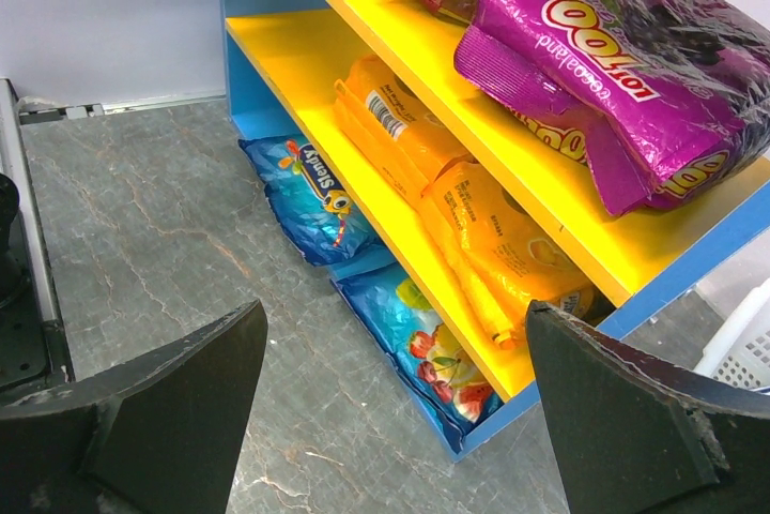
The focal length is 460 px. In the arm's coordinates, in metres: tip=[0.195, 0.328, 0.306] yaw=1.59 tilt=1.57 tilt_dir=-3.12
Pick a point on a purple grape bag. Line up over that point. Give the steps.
Purple grape bag: at (696, 85)
Spot straight below the gripper: (312, 502)
Offset right in the picture ≈ 0.126 m
Offset up in the picture ≈ 0.108 m
Picture right, in the arm's axes = (cos(yaw), sin(yaw)) = (cos(1.59), sin(1.59)) = (-0.019, 1.000)
Picture up, in the arm's axes = (-sin(yaw), cos(yaw)) = (-1.000, -0.019)
Move = offset right × picture right + offset up × picture up = 0.126 × (-0.019, 1.000) + 0.108 × (-1.000, -0.019) = (-0.110, 0.124) m
Target = tip + move = (0.195, 0.328) + (-0.110, 0.124) = (0.085, 0.452) m
Distance to move = √((-0.110)² + 0.124²) = 0.166 m
Already lined up (within 0.02 m)? 0.166 ≥ 0.02, so no
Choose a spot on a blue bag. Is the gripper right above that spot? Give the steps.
Blue bag: at (327, 229)
Spot straight below the gripper: (312, 502)
Offset right in the picture ≈ -0.018 m, ignoring height (the point only appears right of the landing spot because of the viewpoint)
Offset up in the picture ≈ 0.245 m
Picture right, in the arm's axes = (cos(yaw), sin(yaw)) = (cos(1.59), sin(1.59)) = (-0.019, 1.000)
Picture up, in the arm's axes = (-sin(yaw), cos(yaw)) = (-1.000, -0.019)
Move = offset right × picture right + offset up × picture up = -0.018 × (-0.019, 1.000) + 0.245 × (-1.000, -0.019) = (-0.245, -0.023) m
Target = tip + move = (0.195, 0.328) + (-0.245, -0.023) = (-0.050, 0.305) m
Distance to move = √((-0.245)² + (-0.023)²) = 0.246 m
Lined up (within 0.02 m)? 0.246 ≥ 0.02, so no
